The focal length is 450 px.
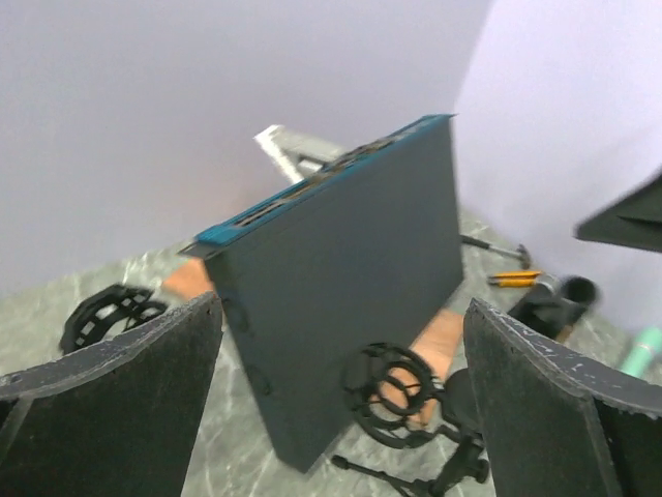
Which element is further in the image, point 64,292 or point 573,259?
point 573,259

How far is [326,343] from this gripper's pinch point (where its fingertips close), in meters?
0.36

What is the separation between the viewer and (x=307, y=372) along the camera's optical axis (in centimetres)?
47.8

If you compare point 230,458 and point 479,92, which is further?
point 479,92

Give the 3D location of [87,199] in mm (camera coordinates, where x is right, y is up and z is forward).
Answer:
(-339, 68, 643)

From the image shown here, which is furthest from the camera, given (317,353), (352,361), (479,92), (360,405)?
(479,92)

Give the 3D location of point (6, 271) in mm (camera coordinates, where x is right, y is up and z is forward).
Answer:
(-445, -32, 640)

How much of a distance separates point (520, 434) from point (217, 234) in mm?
333

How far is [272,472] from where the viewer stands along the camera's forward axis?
0.52m

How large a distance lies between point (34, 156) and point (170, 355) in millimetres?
581

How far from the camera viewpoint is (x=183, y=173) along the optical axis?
2.318ft

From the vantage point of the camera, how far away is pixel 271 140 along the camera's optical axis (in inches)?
22.01

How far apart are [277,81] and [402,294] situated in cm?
38.2

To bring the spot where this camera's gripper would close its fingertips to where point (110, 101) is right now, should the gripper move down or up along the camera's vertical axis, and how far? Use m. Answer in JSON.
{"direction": "up", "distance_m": 0.204}

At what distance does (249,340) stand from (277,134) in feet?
0.90

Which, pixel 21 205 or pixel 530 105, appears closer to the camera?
pixel 21 205

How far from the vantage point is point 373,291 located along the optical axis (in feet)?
1.84

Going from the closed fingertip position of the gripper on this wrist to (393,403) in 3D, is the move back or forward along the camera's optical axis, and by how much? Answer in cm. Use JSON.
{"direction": "forward", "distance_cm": 26.3}

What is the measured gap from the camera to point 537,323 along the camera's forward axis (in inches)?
18.10

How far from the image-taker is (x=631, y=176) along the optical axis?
0.74 metres

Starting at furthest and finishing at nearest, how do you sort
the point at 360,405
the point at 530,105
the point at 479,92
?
the point at 479,92 > the point at 530,105 > the point at 360,405

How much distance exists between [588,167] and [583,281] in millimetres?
401

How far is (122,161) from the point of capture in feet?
2.10

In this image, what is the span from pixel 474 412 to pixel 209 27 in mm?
626

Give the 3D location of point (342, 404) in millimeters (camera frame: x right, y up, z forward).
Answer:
(15, -188, 537)

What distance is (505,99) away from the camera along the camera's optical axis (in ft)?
2.92

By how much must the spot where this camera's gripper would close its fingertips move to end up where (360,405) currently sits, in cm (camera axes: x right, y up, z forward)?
(2.1, -11.4, 22.5)
